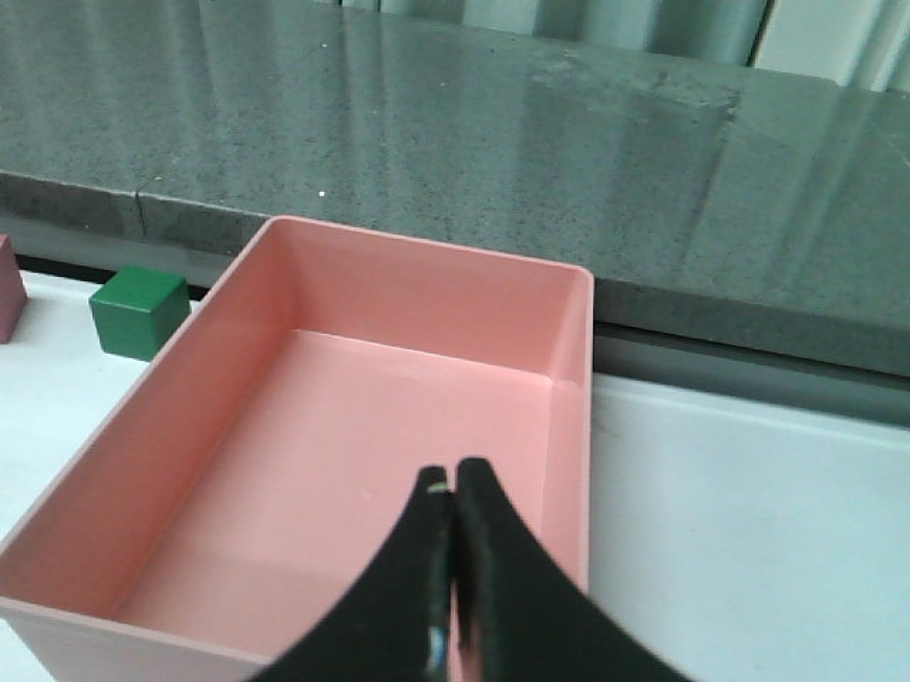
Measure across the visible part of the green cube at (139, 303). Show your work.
Actual size ≈ 6.5 cm
Endpoints: (129, 355), (146, 270)
Apparent size = √((146 − 129)² + (355 − 270)²) = 87 px
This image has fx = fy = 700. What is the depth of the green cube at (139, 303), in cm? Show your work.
Depth = focal length × actual size ÷ apparent size = 700 × 6.5 ÷ 87 = 52.3 cm
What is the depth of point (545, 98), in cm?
80.4
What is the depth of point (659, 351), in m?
0.552
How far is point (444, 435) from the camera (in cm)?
49.0
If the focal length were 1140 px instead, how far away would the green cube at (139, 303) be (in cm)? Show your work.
Depth = focal length × actual size ÷ apparent size = 1140 × 6.5 ÷ 87 = 85.2 cm
